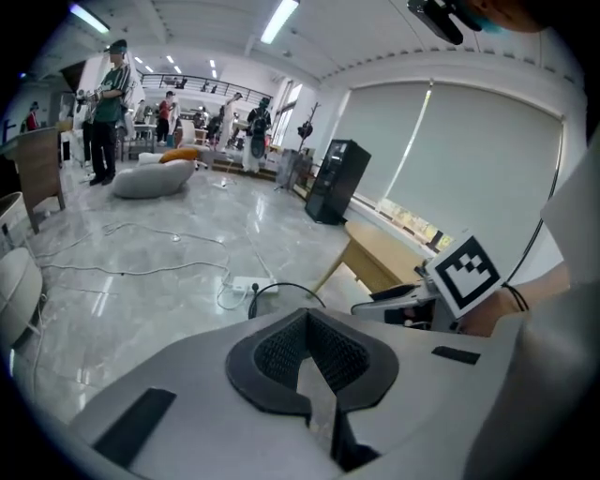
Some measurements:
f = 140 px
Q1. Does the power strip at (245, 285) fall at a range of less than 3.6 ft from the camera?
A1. yes

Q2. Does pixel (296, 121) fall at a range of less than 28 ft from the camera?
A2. yes

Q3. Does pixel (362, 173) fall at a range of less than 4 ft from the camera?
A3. no

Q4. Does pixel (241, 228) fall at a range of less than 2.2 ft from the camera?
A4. no

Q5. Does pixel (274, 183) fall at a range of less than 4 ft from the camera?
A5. no

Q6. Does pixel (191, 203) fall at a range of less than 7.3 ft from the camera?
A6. yes

